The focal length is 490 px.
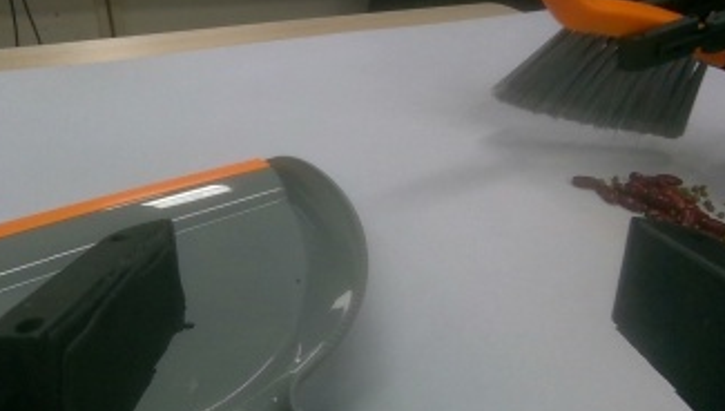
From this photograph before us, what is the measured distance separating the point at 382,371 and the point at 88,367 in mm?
133

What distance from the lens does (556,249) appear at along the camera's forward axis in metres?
0.25

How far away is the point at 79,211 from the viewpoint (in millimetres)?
221

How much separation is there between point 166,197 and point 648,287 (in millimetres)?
211

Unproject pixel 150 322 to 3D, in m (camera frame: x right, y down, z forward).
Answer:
(-0.033, 0.018, 0.075)

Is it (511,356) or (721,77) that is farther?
(721,77)

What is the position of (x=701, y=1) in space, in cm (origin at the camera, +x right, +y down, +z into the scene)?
(20.3, -12.3, 29.4)

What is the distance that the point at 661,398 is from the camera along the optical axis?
18.7 centimetres

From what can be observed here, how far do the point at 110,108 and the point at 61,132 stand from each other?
0.04 m

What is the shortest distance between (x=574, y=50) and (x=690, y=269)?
28.2 centimetres

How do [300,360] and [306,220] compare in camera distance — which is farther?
[306,220]

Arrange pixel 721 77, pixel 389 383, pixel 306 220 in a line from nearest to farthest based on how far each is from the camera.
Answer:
pixel 389 383, pixel 306 220, pixel 721 77

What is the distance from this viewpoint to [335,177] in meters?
0.28

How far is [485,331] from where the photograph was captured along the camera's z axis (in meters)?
0.20

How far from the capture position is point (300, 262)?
218 millimetres

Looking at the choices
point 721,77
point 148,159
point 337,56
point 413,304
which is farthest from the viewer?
point 721,77

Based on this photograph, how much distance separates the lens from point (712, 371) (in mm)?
71

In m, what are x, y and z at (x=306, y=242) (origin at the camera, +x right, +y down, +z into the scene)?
(-0.026, 0.017, 0.228)

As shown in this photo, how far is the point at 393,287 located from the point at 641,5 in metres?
0.22

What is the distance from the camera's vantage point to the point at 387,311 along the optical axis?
20.3 centimetres

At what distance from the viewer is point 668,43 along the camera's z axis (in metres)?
0.28

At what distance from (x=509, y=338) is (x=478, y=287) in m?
0.03
